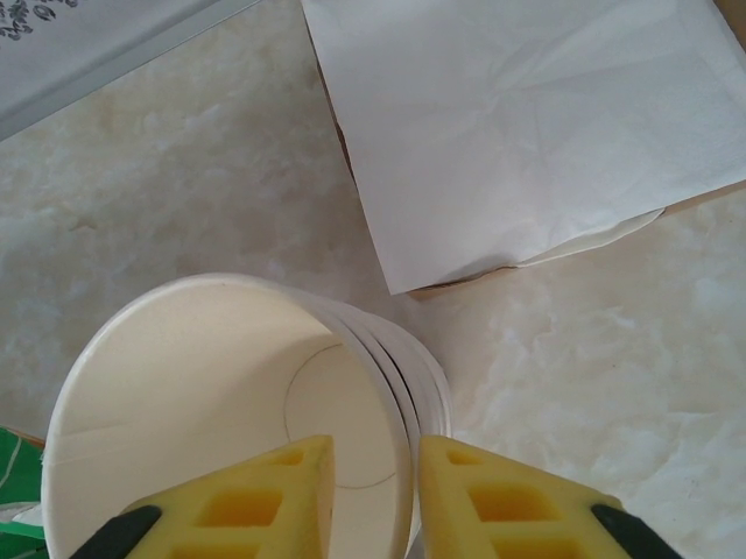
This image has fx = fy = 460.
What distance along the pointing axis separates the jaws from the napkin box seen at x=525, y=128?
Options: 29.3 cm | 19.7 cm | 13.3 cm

19.7 cm

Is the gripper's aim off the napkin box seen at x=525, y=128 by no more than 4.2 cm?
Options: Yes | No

No

